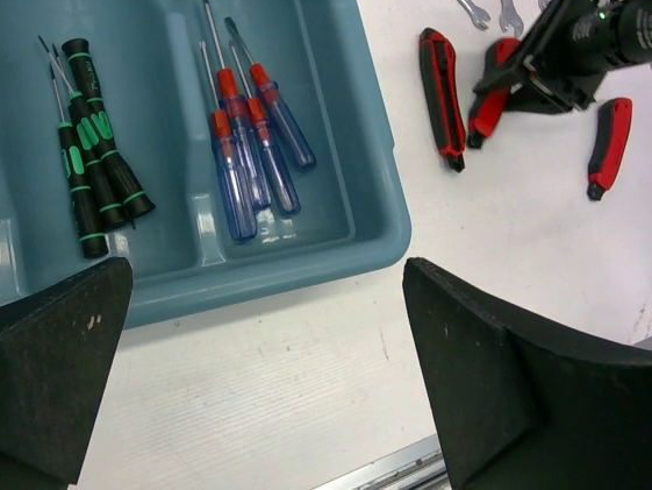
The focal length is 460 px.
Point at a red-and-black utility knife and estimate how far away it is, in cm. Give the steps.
Pixel: (436, 48)
Endpoints: (426, 102), (456, 98)
Size in the image = sqrt((456 - 426)**2 + (102 - 98)**2) = 30 px
Physical size ~ 3.1 cm
Distance = focal length * physical size / size in the image = 460 * 3.1 / 30 = 47.5 cm
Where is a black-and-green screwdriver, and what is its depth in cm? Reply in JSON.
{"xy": [92, 240], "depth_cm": 30.3}
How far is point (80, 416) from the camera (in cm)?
11.4
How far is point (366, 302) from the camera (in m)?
0.396
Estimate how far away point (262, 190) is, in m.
0.359
